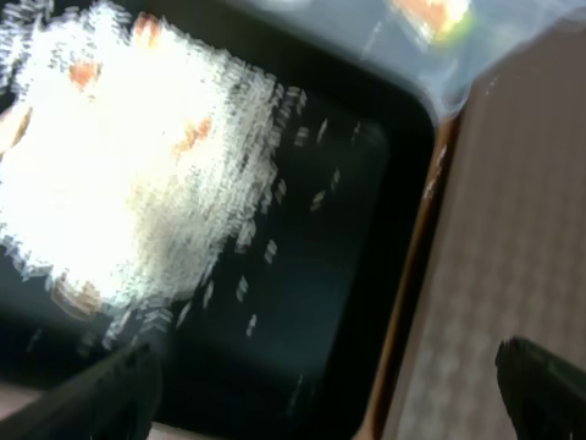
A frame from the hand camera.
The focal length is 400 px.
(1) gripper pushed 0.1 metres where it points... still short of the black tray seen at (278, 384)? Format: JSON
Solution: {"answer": false}
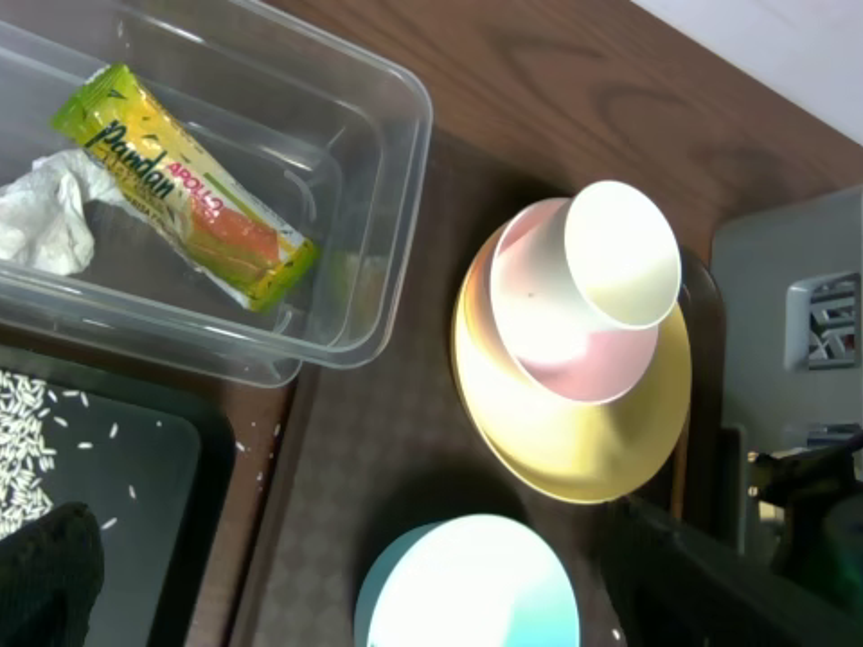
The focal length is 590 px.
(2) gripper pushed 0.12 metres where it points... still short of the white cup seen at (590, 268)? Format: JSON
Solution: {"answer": true}
